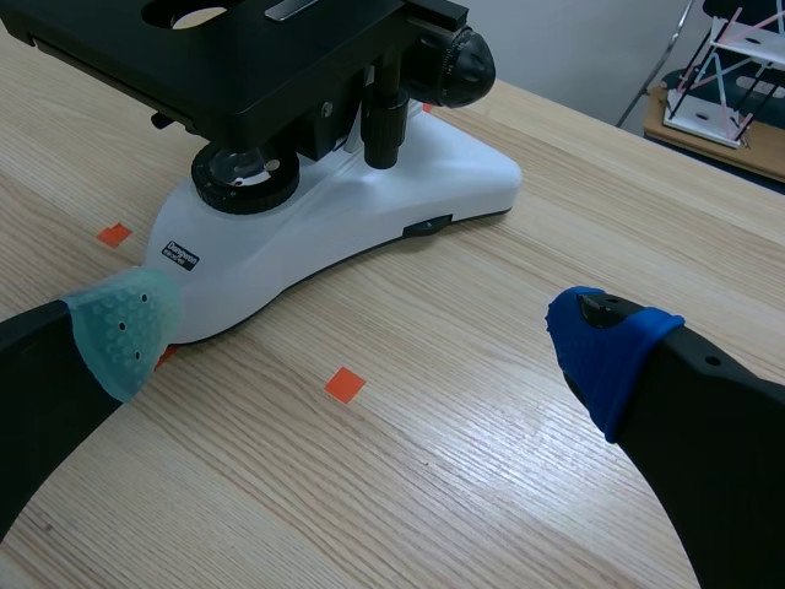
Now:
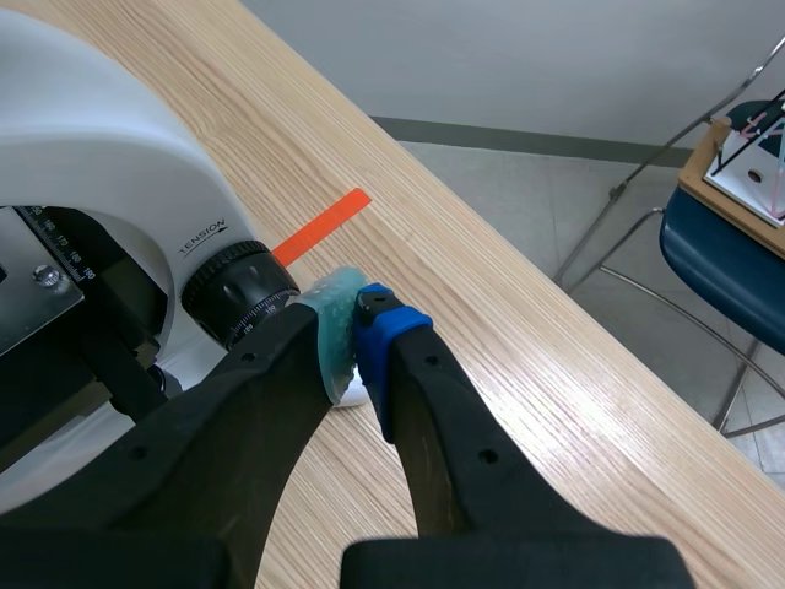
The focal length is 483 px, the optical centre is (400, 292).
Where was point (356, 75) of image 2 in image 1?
hidden
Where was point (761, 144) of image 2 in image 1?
[694, 94]
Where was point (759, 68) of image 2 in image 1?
[675, 34]
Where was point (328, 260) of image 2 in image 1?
hidden
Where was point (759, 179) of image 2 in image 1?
[706, 118]
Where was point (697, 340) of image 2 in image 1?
hidden
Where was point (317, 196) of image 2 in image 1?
hidden
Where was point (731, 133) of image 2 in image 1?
[669, 91]
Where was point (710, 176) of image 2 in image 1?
[668, 120]
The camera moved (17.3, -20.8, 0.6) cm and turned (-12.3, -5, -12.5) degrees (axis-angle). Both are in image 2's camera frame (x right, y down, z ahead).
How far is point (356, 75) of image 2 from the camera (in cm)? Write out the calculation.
In image 1: hidden, so can't triangulate
Estimated depth ≈ 115.6 cm
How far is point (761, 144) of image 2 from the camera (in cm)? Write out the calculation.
In image 1: (694, 94)
Lens distortion: small
With the camera's turn undone = (694, 94) rotated by (12.3, 5, 12.5) degrees = (849, 31)
Disparity in y = 31 − 144 = -113 px
Pixels from centre = 31 − 292 = -261 px
Depth = (focal length × move down − pixels from centre × move ahead) ÷ disparity = (483 × (-20.8) − (-261) × 0.6) ÷ (-113) = (-10046.4 − (-156.6)) ÷ (-113) = -9889.8 ÷ (-113) = 87.5 cm
